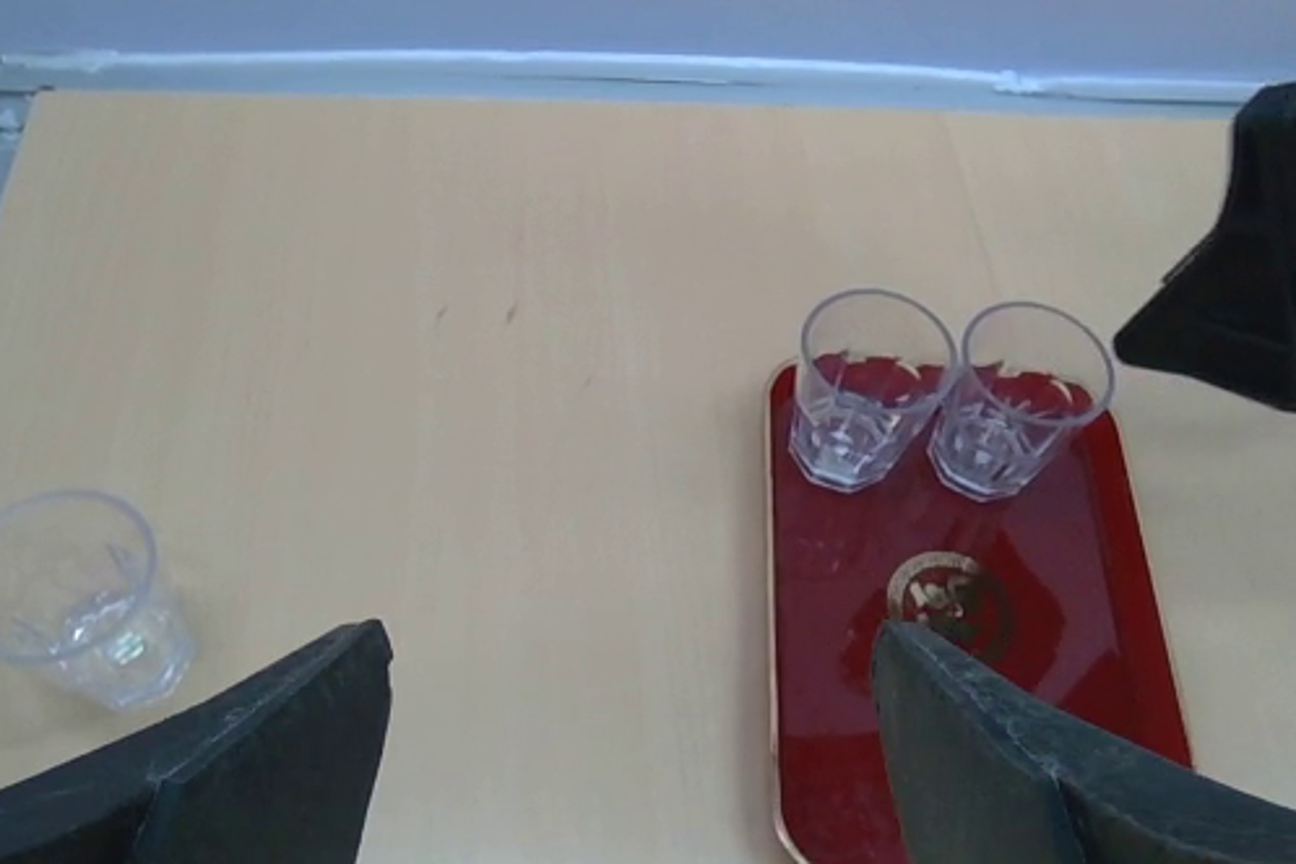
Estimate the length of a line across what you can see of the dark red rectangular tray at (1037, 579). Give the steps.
Real size ≈ 16.6 cm
Edges: (770, 630), (1158, 626)
Size in pixels = √((1158 − 770)² + (630 − 626)²) = 388 px
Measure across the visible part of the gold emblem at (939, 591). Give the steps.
Real size ≈ 5.3 cm
Edges: (896, 572), (1012, 625)
Size in pixels = √((1012 − 896)² + (625 − 572)²) = 128 px
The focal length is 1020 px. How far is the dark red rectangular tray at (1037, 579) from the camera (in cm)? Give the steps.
Depth = focal length × real size ÷ size in pixels = 1020 × 16.6 ÷ 388 = 43.6 cm
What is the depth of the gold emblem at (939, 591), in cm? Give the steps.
Depth = focal length × real size ÷ size in pixels = 1020 × 5.3 ÷ 128 = 42.2 cm
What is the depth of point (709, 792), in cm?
38.5
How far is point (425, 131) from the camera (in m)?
0.549
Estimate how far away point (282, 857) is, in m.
0.108
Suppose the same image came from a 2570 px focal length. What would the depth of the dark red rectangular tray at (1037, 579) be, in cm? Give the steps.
Depth = focal length × real size ÷ size in pixels = 2570 × 16.6 ÷ 388 = 110.0 cm
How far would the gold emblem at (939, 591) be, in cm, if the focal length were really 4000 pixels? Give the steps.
Depth = focal length × real size ÷ size in pixels = 4000 × 5.3 ÷ 128 = 165.6 cm
